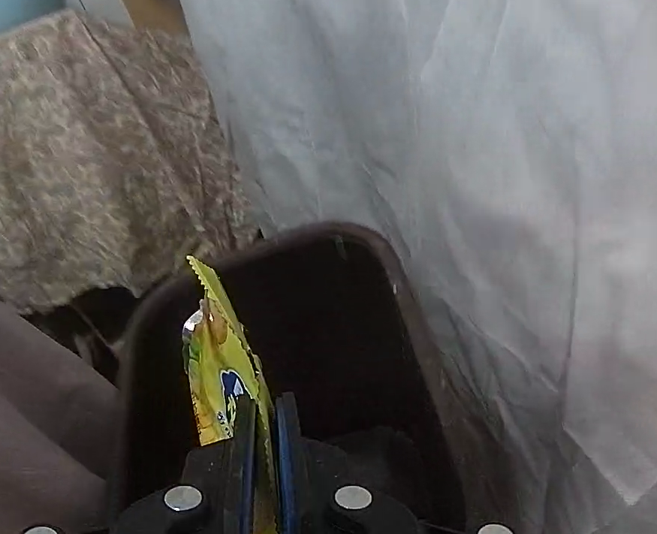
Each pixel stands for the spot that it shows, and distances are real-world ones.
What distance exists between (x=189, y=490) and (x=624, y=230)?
15.7cm

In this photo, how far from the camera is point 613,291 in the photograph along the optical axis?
0.152m

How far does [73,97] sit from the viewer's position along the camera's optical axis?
0.623 m

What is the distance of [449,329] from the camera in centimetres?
28.5

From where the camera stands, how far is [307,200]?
0.483 metres

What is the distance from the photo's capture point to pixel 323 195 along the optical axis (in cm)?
44.9

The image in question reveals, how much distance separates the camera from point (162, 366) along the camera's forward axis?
0.327 m

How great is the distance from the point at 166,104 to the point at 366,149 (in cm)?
52.5

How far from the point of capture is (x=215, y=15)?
417mm

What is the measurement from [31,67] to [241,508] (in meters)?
0.760

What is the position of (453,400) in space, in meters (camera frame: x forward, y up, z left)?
(0.223, -0.066, -0.065)

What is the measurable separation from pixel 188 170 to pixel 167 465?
60.6 centimetres

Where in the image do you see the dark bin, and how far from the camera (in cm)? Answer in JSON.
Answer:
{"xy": [339, 332], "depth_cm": 38.6}

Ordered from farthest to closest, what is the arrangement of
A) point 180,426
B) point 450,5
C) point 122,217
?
point 122,217 → point 180,426 → point 450,5

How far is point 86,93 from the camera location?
63.6 centimetres

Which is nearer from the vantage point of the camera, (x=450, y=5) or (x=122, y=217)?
(x=450, y=5)

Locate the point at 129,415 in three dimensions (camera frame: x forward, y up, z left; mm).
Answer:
(270, -97, 128)

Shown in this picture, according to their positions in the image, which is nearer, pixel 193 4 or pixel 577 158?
pixel 577 158
